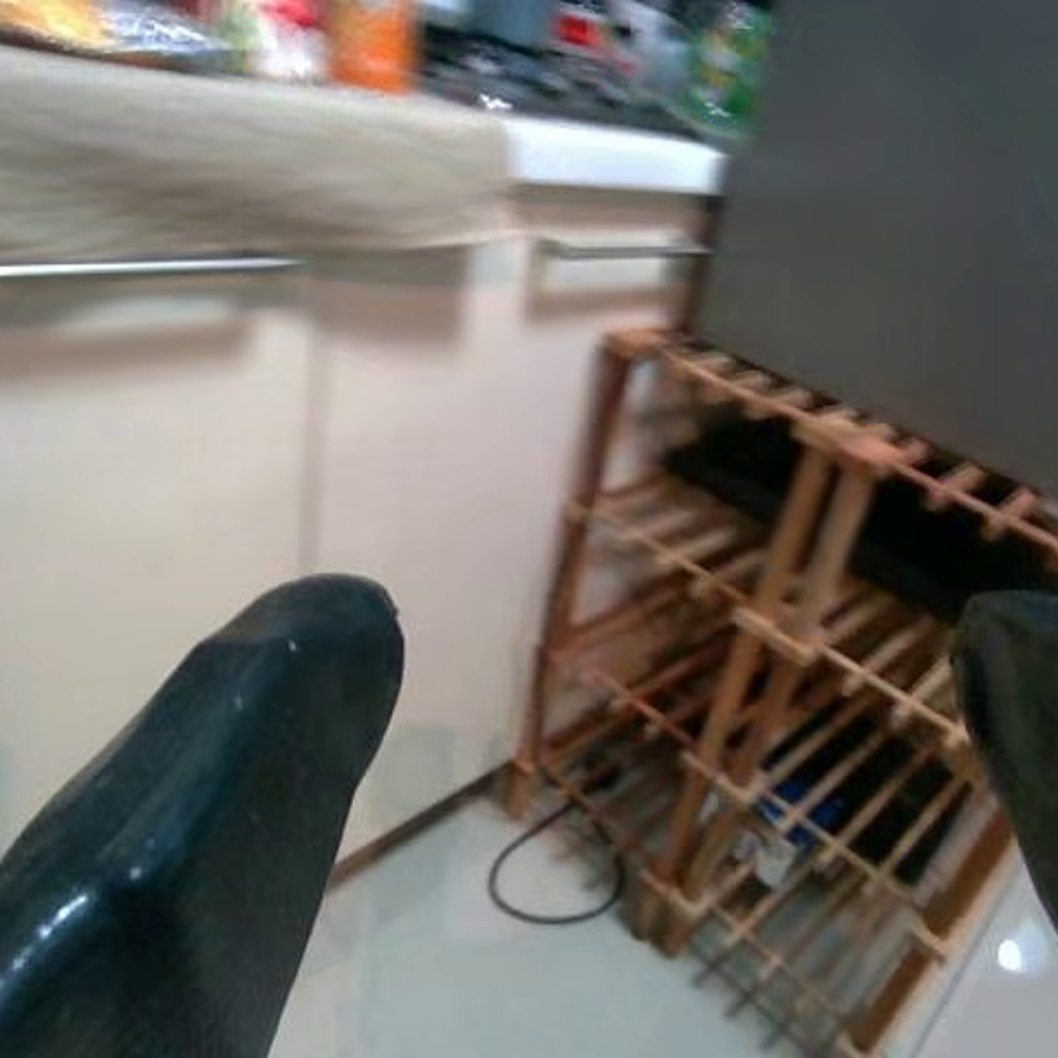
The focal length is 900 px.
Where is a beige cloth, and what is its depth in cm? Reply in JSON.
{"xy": [78, 155], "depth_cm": 39.5}
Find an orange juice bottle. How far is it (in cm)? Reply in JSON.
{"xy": [371, 31], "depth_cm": 52.6}
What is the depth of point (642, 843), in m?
0.982
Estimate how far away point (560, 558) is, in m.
0.920
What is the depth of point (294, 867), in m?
0.075
